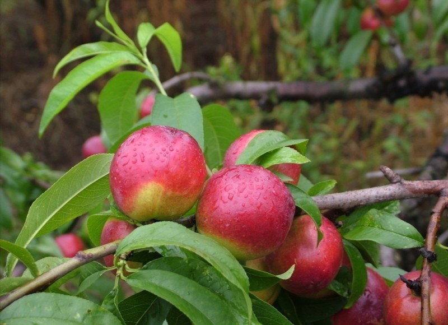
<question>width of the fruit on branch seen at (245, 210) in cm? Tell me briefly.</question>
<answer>About 6.0 centimeters across.</answer>
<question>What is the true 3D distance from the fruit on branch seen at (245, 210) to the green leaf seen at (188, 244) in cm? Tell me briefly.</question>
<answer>Looks like 6.2 centimeters.</answer>
